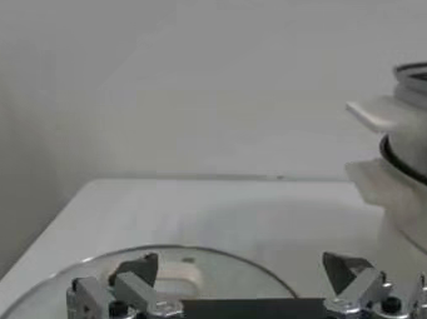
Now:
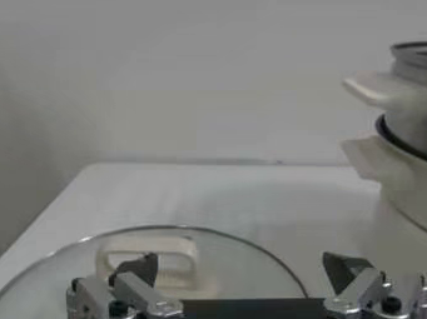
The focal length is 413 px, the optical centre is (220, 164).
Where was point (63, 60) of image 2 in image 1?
[65, 76]
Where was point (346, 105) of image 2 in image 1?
[347, 121]
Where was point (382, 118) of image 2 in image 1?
[386, 140]
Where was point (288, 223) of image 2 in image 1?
[291, 241]
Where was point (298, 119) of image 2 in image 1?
[300, 134]
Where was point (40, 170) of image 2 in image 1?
[42, 185]
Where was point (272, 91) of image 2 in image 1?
[274, 107]
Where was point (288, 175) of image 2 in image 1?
[290, 191]
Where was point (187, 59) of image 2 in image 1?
[189, 75]
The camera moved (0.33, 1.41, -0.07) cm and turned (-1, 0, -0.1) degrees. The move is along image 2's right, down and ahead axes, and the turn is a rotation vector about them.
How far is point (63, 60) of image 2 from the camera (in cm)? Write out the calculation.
In image 1: (65, 76)
Lens distortion: small
Corrected for the turn = (65, 76) rotated by (1, 0, 0.1) degrees = (65, 68)
Parallax in y = 68 − 60 = 8 px, too small to triangulate
Estimated depth ≈ 66.1 cm
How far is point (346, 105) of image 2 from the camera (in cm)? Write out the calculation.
In image 1: (347, 121)
Lens distortion: small
Corrected for the turn = (347, 121) rotated by (1, 0, 0.1) degrees = (347, 114)
Parallax in y = 114 − 105 = 9 px, too small to triangulate
Estimated depth ≈ 66.4 cm
